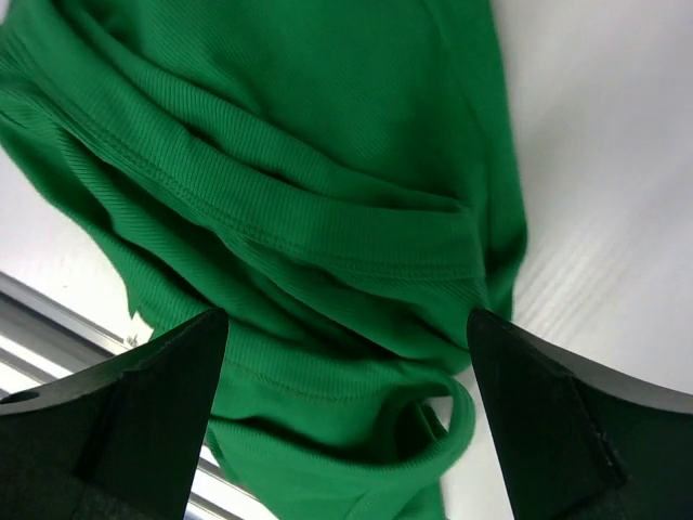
1. From this vantage point, how far off is the spot at pixel [366, 337] in centimetres?
About 16.1cm
2. What's the z-distance of the spot at pixel [83, 387] from the camera in centimetres?
About 8.2cm
3. Is the spot at pixel [200, 121] located more distant from the camera compared to the spot at pixel [40, 479]? True or false?
True
4. Work out which of the spot at pixel [105, 62] and the spot at pixel [365, 424] is closer to the camera.
The spot at pixel [105, 62]
5. I want to know how far the spot at pixel [366, 337] is from the spot at pixel [40, 479]. (Unit: centimetres)
About 11.2cm
6. Based on this photo, what's the distance between the spot at pixel [242, 476] and the spot at pixel [83, 387] in centimetres?
About 14.6cm
7. Distance of the spot at pixel [242, 476] from the lens in centimetres?
About 20.5cm
